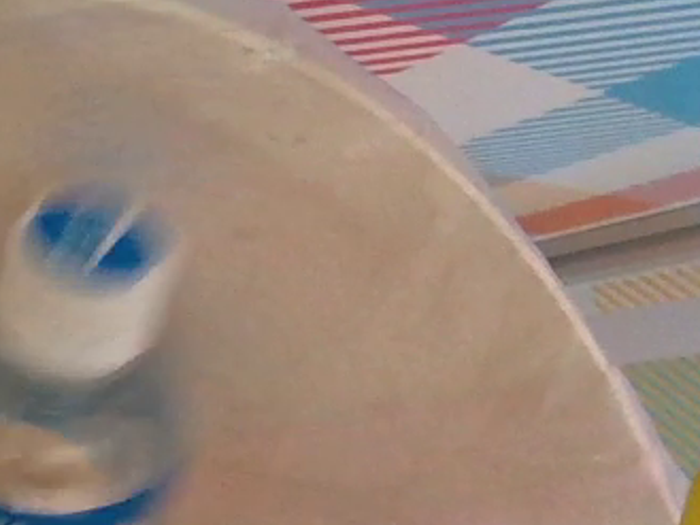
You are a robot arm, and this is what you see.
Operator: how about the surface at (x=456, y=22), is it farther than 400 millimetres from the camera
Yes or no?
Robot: no
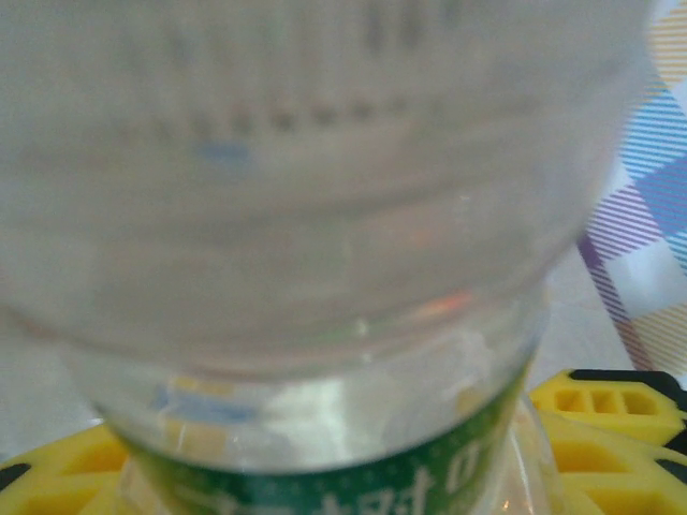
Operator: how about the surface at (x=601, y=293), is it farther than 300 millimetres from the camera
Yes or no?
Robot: yes
